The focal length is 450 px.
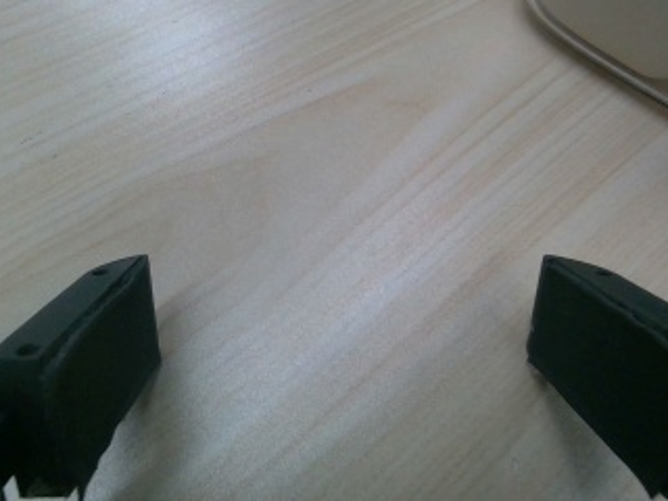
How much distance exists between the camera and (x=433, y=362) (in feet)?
0.305

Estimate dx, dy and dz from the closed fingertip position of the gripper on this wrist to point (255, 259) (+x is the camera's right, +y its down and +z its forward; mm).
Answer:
(-18, -5, -10)

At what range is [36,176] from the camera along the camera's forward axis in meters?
0.112

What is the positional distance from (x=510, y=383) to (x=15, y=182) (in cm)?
12.6

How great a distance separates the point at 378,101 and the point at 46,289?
99mm

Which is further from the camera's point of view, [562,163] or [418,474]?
[562,163]

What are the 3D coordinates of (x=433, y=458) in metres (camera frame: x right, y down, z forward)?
(0.018, 0.037, 0.083)

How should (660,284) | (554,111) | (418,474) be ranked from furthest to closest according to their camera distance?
(554,111), (660,284), (418,474)

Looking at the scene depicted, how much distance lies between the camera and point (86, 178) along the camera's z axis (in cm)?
11.2

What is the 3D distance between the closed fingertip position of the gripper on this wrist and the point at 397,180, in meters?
0.030

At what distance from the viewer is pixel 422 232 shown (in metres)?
0.110

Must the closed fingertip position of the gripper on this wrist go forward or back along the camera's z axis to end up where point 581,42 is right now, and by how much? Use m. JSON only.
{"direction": "forward", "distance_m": 0.025}

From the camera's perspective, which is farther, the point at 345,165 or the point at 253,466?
the point at 345,165

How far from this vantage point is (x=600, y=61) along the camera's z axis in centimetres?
13.7

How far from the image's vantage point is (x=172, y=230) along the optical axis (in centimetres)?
10.7

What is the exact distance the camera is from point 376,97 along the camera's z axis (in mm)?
131

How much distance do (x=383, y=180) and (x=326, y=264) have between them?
28 millimetres

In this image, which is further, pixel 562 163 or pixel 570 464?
pixel 562 163

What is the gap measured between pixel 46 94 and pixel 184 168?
0.166ft

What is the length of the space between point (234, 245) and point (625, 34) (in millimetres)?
116

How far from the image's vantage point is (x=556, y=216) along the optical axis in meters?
0.113

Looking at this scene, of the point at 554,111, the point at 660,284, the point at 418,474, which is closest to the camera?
the point at 418,474

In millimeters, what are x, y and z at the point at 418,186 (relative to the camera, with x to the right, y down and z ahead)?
(21, -16, 117)

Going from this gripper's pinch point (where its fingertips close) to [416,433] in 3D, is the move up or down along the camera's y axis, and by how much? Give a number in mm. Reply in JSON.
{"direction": "down", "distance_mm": 26}

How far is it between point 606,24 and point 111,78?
140 millimetres

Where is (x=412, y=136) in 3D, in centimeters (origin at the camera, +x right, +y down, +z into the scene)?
(2.1, -3.1, 12.5)

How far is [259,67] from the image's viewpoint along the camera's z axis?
5.28 inches
